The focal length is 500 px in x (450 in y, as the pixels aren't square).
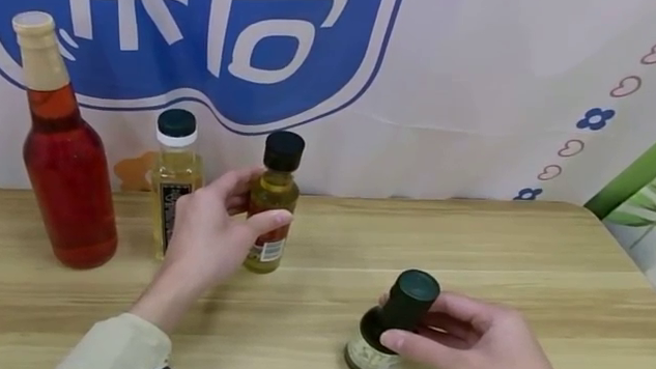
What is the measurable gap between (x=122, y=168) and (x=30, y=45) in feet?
0.867

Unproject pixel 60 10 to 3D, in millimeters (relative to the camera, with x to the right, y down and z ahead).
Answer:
(-227, -167, 395)

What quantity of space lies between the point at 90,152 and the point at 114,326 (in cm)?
17.2

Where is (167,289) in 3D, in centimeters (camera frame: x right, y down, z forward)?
(-12.2, 9.0, 36.8)

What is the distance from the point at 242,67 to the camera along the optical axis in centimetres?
45.8

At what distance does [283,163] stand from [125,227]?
0.238 metres

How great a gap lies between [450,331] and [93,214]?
0.341 m

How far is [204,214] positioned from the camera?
1.316ft

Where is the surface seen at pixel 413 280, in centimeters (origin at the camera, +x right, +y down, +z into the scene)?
(6.3, 8.1, 40.0)

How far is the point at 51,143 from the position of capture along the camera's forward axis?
37.7cm

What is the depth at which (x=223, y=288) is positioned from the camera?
509 mm

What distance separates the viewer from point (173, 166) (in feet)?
1.404

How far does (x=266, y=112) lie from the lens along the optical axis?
511 mm

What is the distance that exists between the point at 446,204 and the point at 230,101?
338 mm

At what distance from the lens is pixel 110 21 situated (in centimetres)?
40.9

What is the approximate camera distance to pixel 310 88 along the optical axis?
0.510m

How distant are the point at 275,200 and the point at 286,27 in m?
0.170

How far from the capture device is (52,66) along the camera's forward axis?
0.332m
